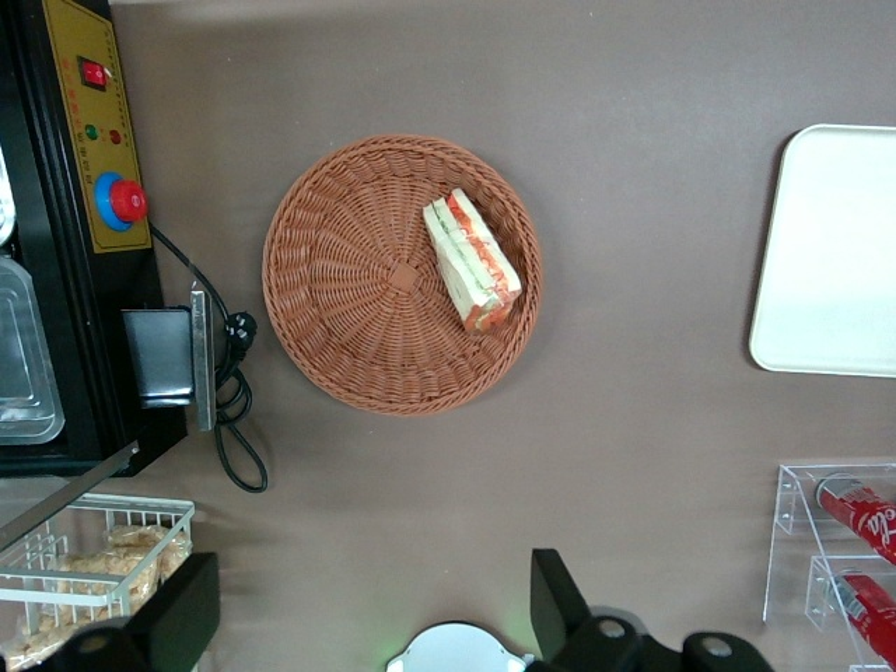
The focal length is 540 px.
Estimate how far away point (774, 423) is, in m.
0.64
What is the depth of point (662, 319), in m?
0.61
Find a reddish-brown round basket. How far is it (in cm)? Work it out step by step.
Pixel: (366, 318)
Edges: (402, 136), (402, 415)
Size in pixels = 415 - 136 = 279 px
Real size ≈ 28.7 cm
Distance from the camera = focal length * real size / size in pixels = 540 * 28.7 / 279 = 55.5 cm
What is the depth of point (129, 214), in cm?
53.6
